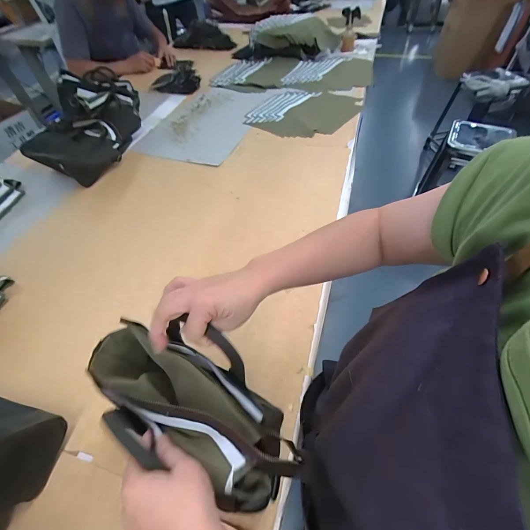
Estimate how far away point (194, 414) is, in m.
0.296
